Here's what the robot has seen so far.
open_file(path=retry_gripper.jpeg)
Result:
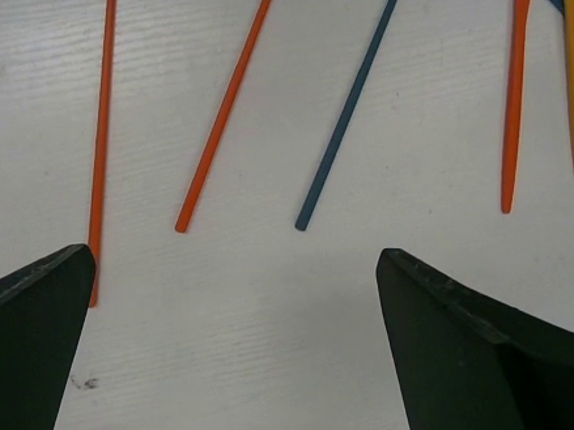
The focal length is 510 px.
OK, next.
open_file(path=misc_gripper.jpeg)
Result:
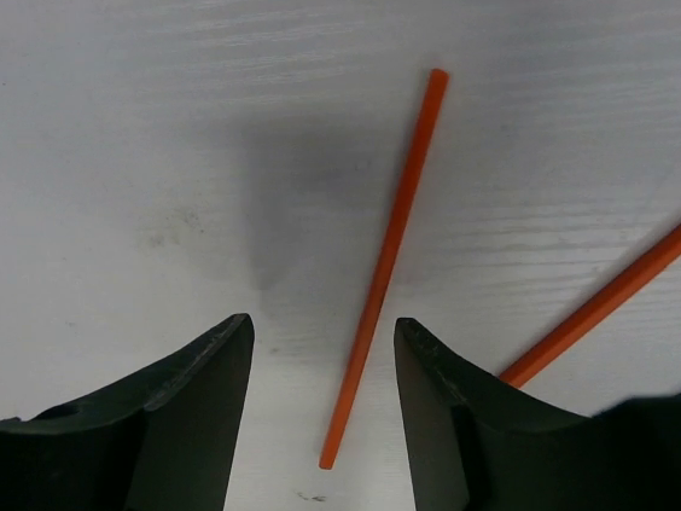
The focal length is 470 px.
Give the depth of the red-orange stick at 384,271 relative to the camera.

146 mm.

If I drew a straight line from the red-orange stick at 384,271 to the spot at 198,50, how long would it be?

79 mm.

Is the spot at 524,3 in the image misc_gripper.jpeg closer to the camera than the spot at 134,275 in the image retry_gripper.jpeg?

Yes.

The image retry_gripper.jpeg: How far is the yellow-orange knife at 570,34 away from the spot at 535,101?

44 mm.

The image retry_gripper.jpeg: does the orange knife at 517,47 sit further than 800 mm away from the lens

No.

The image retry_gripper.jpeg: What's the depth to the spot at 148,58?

286 mm.

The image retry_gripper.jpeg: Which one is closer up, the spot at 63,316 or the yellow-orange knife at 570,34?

The spot at 63,316.

